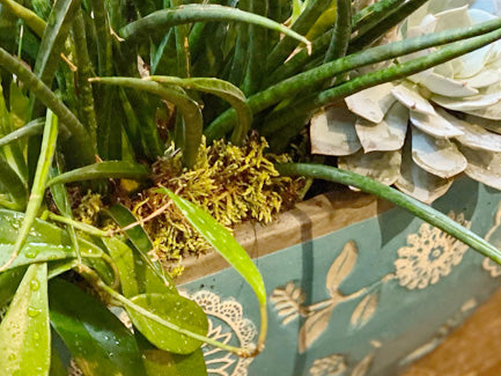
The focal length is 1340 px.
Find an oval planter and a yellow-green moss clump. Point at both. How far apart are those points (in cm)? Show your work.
Oval planter: at (310, 352), depth ~ 62.4 cm
Yellow-green moss clump: at (208, 189), depth ~ 58.6 cm
Difference in the image plane ~ 9.3 cm
Depth difference = 62.4 - 58.6 = 3.8 cm
Straight-line distance = sqrt(difference in the image plane**2 + depth difference**2) = sqrt(9.3**2 + 3.8**2) = 10.0 cm
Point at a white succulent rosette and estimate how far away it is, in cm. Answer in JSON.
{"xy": [454, 97], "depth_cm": 60.2}
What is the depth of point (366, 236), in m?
0.60
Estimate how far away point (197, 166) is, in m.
0.59
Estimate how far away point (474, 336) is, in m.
0.77
